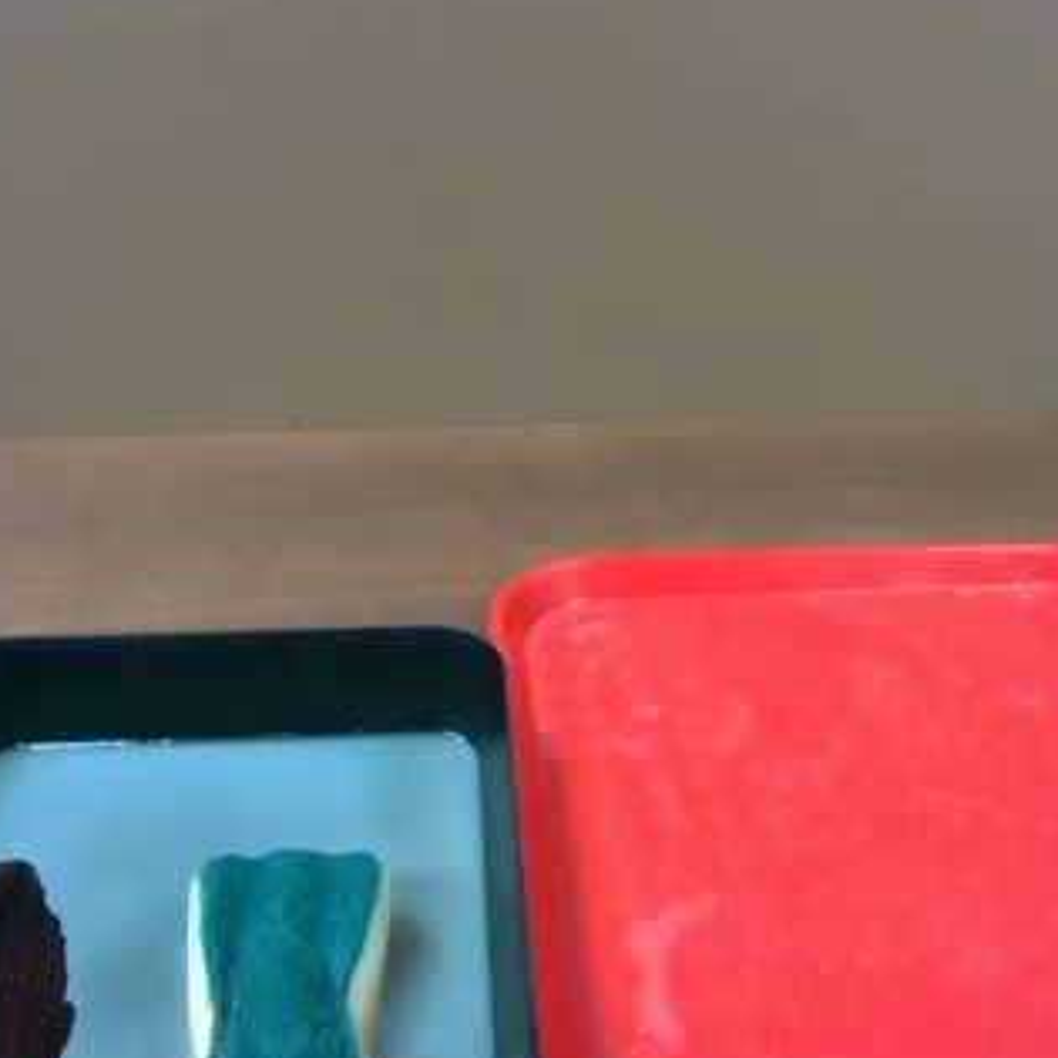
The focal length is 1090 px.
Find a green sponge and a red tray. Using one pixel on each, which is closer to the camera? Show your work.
Green sponge: pixel (287, 911), depth: about 27.2 cm
Red tray: pixel (885, 754), depth: about 38.2 cm
Depths: 27.2 < 38.2
Closer: green sponge
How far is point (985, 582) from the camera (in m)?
0.487
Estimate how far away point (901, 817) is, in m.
0.355
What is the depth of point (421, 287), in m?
0.583
